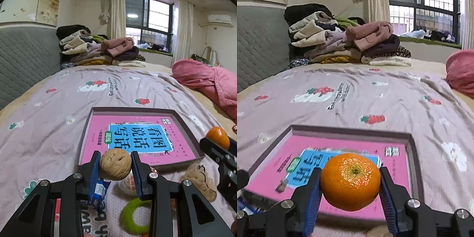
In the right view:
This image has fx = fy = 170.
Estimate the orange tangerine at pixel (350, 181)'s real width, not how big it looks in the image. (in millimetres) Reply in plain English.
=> I'd say 37 millimeters.
